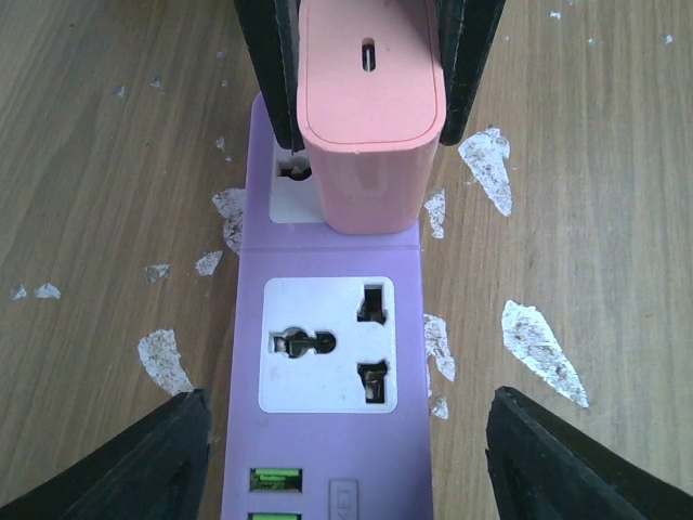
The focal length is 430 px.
How far is the universal outlet at (x=327, y=345) to the pink plug at (x=368, y=119)? A rough figure will do. Tell me briefly. Around 6 cm, point to point.
How far is the purple power strip at (x=330, y=276) to the spot at (x=602, y=454)? A rough figure will do. Tell me briefly. Around 7 cm, point to point.
How far is the spot at (x=602, y=67) to the spot at (x=90, y=117)? A rough figure will do. Tell me briefly. Around 20 cm, point to point.
How far is the spot at (x=336, y=386) to the spot at (x=456, y=24)? A rough figure will do. Tell me briefly. Around 8 cm, point to point.
How far is the spot at (x=317, y=75) to the spot at (x=643, y=387)? A rough figure will do. Tell me briefly. Around 13 cm, point to point.
Find which of the pink plug at (x=368, y=119) and the universal outlet at (x=327, y=345) lies farther from the camera. Tell me briefly. The universal outlet is the more distant one.
How far away from the viewer does the purple power strip at (x=330, y=276) sit? A rough figure will do. Tell me briefly. The depth is 11 cm.
quick check: the spot at (x=643, y=387) or the spot at (x=90, y=117) closer to cam? Tell me briefly. The spot at (x=643, y=387), it seems.
